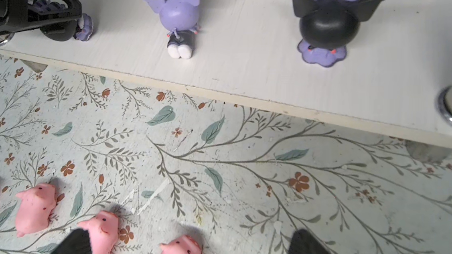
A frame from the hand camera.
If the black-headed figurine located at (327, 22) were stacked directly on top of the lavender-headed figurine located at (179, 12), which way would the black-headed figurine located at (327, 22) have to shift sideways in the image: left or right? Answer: Left
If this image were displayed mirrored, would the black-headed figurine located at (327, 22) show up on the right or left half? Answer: Left
